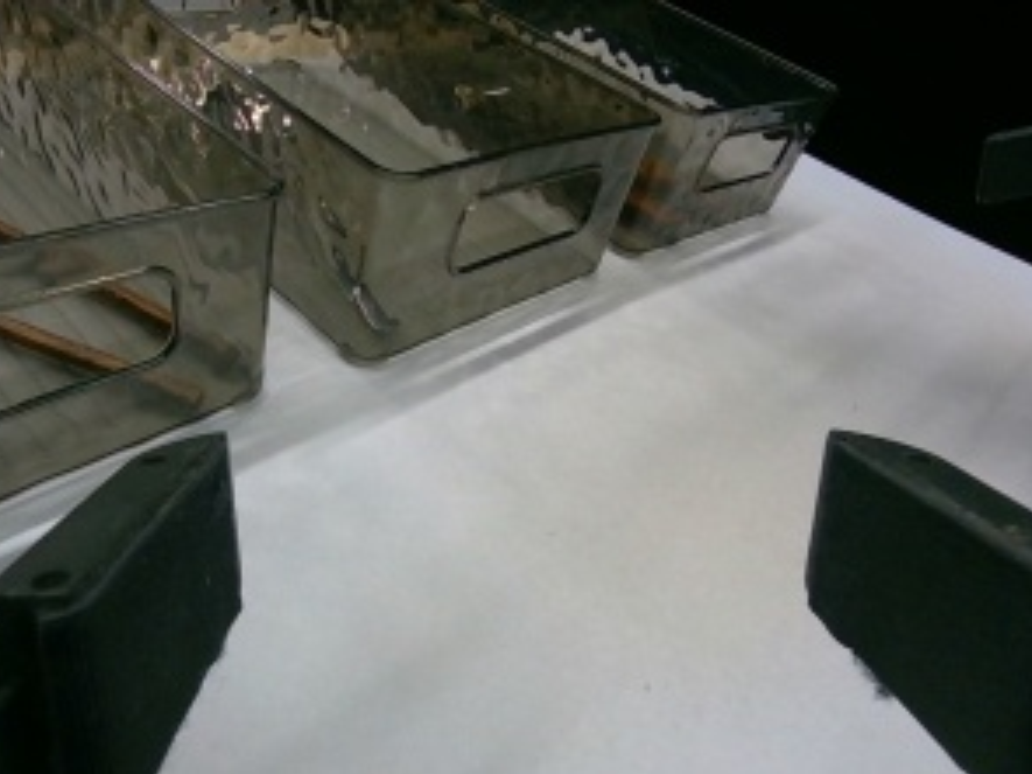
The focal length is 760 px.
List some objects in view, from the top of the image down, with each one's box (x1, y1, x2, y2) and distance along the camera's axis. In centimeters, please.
1. transparent gray plastic bin: [66, 0, 658, 364], 23.5 cm
2. transparent gray plastic bin: [455, 0, 836, 256], 36.0 cm

